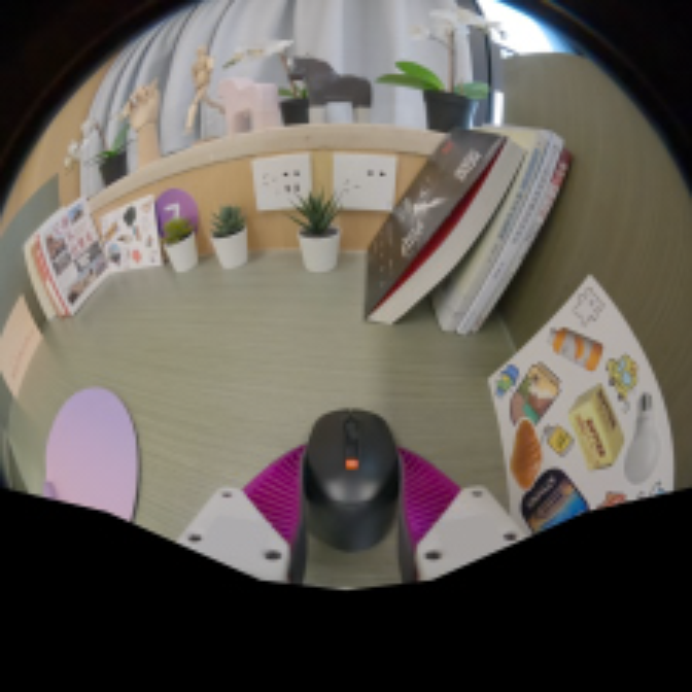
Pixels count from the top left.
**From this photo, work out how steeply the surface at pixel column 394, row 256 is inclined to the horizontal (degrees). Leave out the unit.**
64

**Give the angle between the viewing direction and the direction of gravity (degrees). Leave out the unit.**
43

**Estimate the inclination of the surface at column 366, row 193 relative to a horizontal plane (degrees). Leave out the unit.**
88

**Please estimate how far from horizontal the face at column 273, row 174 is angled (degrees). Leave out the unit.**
87

